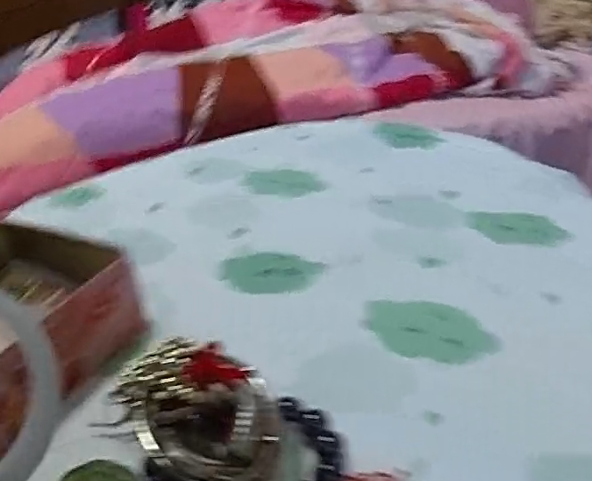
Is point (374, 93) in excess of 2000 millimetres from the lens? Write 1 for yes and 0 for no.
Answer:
0
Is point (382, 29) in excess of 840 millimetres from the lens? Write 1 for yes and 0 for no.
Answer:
1
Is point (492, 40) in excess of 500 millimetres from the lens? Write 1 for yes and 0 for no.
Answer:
1
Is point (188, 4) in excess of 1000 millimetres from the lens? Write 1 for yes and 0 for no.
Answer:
1
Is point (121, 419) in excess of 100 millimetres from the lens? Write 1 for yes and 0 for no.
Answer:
1
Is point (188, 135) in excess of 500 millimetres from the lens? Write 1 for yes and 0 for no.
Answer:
1
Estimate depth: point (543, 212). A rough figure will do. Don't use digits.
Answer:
three hundred sixty-one millimetres
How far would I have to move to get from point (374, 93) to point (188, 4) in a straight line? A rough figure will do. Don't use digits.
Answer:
one thousand three hundred ninety-four millimetres
